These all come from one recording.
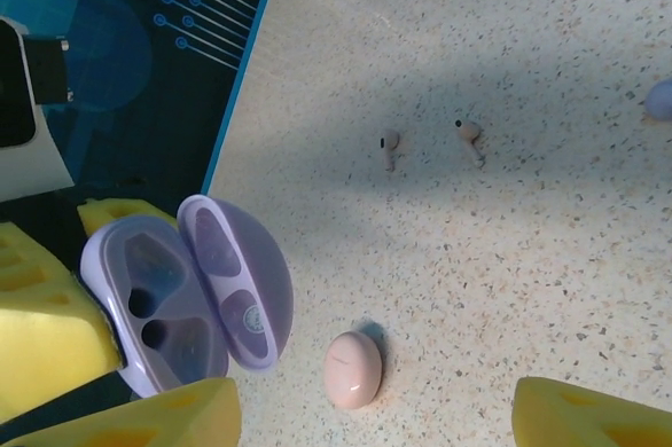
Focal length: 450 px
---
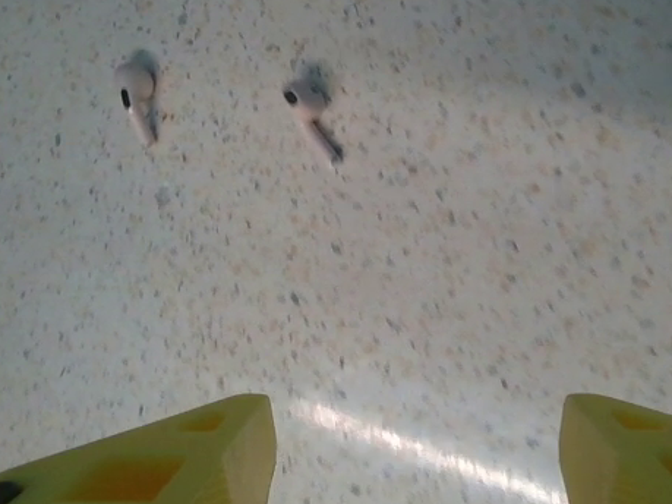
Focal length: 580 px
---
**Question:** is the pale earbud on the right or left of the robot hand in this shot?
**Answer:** left

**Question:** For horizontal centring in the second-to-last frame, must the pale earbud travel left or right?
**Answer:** left

